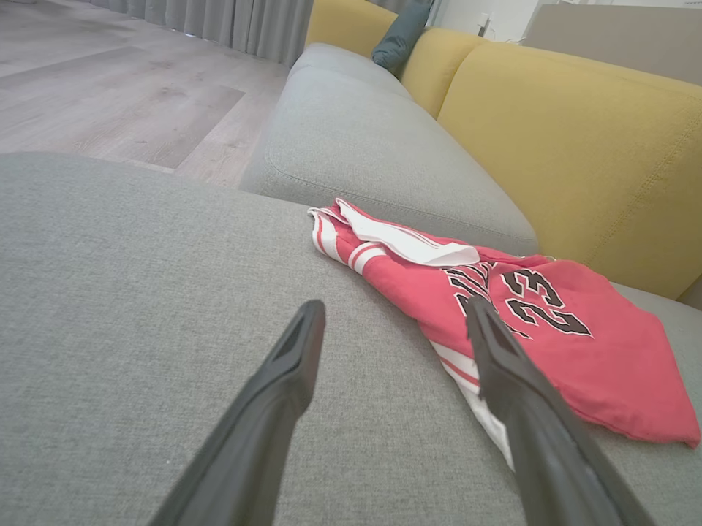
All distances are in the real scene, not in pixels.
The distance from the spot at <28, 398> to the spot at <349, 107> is 881 millimetres.
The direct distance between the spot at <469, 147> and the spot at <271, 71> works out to 2364 millimetres.
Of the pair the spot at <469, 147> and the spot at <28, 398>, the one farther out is the spot at <469, 147>.
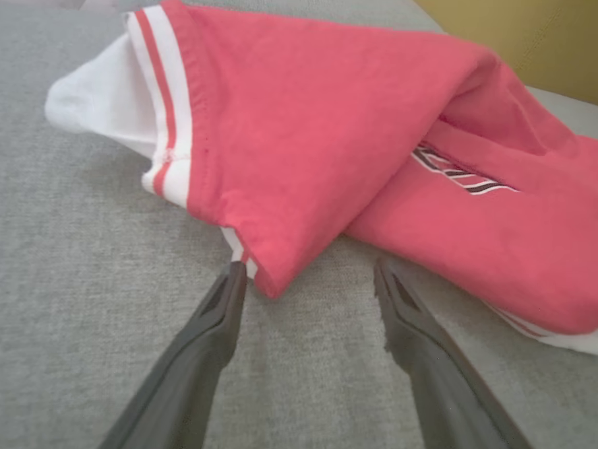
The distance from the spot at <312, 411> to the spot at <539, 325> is 85 millimetres.
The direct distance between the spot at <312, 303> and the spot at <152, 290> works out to 56 millimetres.
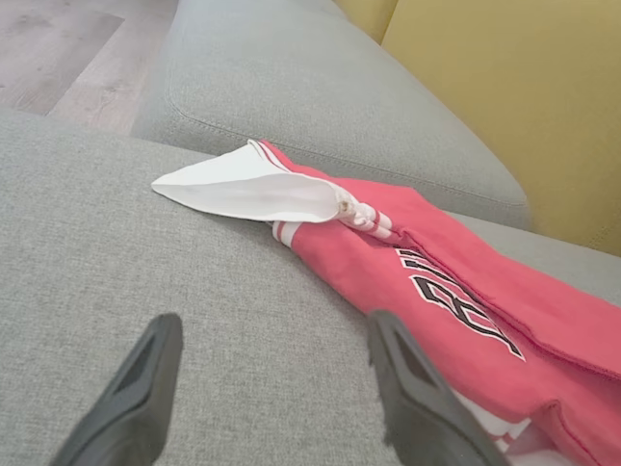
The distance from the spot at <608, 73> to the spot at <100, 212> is 726 millimetres.
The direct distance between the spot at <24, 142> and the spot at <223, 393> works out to 240 millimetres.
